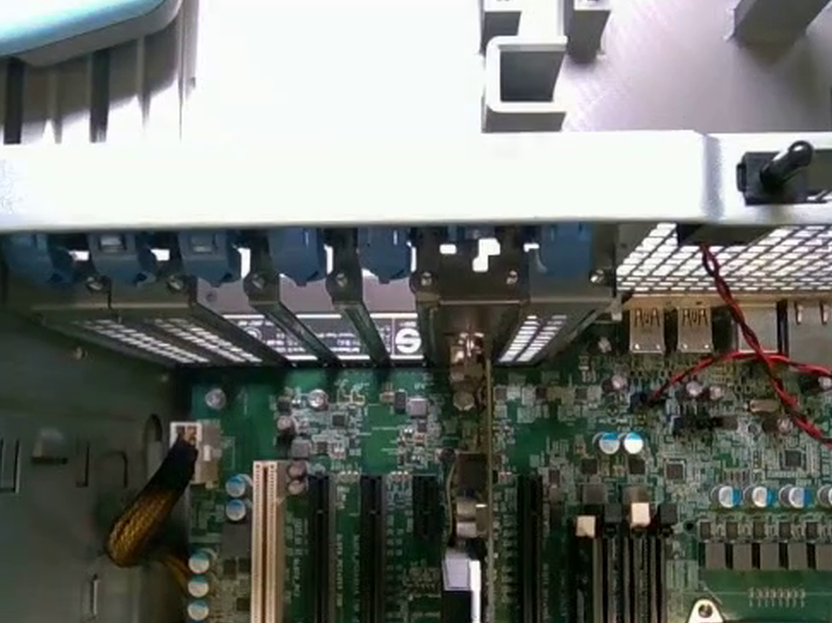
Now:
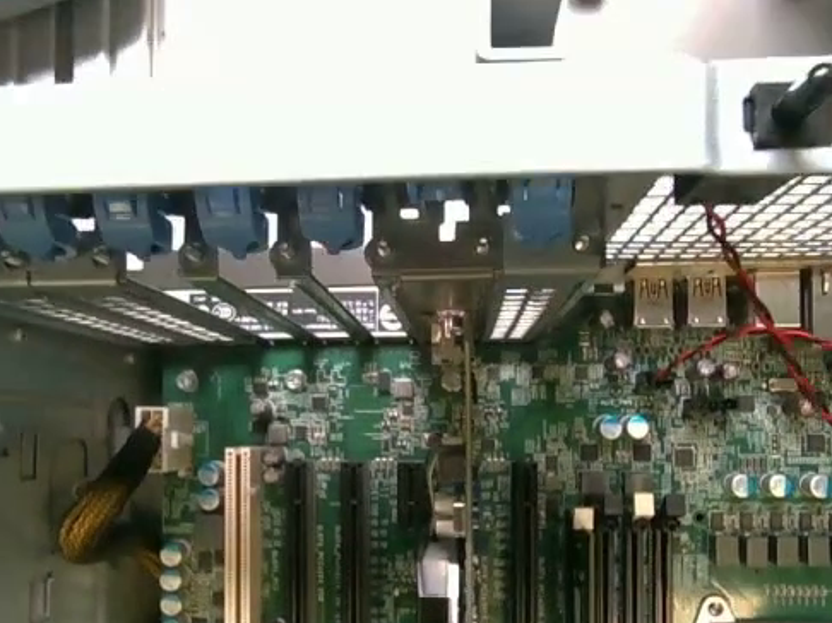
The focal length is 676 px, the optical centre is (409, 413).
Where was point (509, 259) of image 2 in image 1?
[534, 288]
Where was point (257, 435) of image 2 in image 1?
[281, 450]
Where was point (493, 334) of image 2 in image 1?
[503, 357]
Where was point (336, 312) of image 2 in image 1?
[368, 335]
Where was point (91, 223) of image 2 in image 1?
[167, 253]
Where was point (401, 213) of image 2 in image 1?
[441, 248]
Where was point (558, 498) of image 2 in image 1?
[561, 509]
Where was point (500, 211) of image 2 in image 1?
[527, 248]
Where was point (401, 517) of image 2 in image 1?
[416, 527]
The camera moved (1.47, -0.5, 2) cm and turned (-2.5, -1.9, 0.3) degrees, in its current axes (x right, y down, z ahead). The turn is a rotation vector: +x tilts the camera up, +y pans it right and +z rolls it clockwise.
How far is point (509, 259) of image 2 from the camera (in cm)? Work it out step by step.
Match in image 1: (534, 288)
Lens distortion: small
Without the rotation = (534, 288) rotated by (2.5, 1.9, -0.3) degrees = (558, 256)
Shift in x = 558 - 509 = 49 px
Pixels from centre = 558 - 409 = 149 px
Depth = (focal length * move right - pixels from centre * move ahead) / shift = (676 * 1.47 - 149 * 2) / 49 = (993.72 - 298) / 49 = 695.72 / 49 = 14.2 cm
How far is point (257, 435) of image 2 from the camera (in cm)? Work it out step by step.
Match in image 1: (281, 450)
Lens distortion: small
Without the rotation = (281, 450) rotated by (2.5, 1.9, -0.3) degrees = (304, 421)
Shift in x = 304 - 257 = 47 px
Pixels from centre = 304 - 409 = -105 px
Depth = (focal length * move right - pixels from centre * move ahead) / shift = (676 * 1.47 - (-105) * 2) / 47 = (993.72 - (-210)) / 47 = 1203.72 / 47 = 25.6 cm
